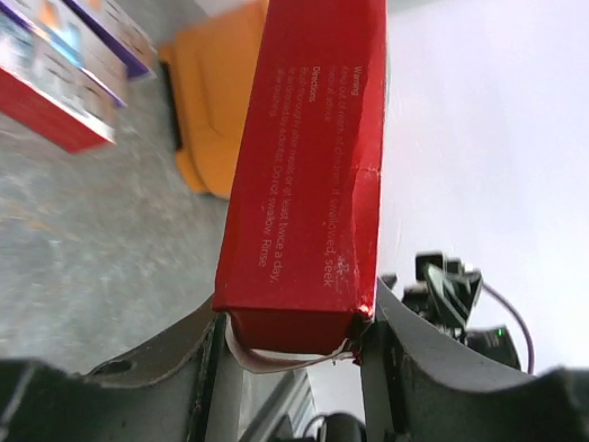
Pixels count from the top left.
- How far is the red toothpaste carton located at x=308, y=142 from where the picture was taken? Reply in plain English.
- Somewhere near 11.6 cm.
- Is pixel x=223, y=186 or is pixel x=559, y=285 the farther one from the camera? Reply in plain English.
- The farther one is pixel x=559, y=285.
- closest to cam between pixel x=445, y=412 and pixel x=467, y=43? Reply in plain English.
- Pixel x=445, y=412, I think.
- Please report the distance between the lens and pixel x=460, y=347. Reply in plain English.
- It's roughly 8.1 cm from the lens.
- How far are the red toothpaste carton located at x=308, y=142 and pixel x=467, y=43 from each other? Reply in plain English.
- Somewhere around 92.7 cm.
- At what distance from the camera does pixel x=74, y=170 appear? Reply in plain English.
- The depth is 39.2 cm.
